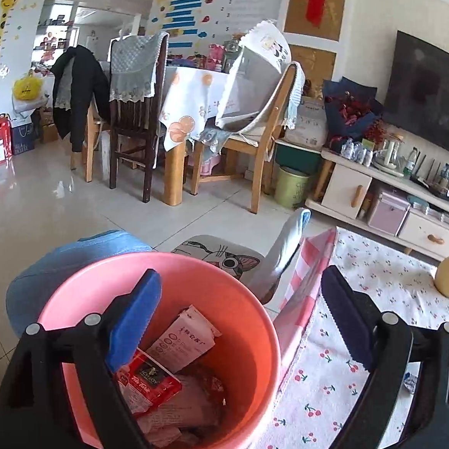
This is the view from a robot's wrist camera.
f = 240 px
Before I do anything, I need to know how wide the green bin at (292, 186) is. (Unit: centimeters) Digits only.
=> 21.5
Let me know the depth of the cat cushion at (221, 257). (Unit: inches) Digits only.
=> 24.5
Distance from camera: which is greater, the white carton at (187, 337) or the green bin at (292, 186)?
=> green bin
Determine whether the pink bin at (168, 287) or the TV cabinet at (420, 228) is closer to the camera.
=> pink bin
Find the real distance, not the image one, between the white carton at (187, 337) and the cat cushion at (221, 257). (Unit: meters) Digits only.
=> 0.382
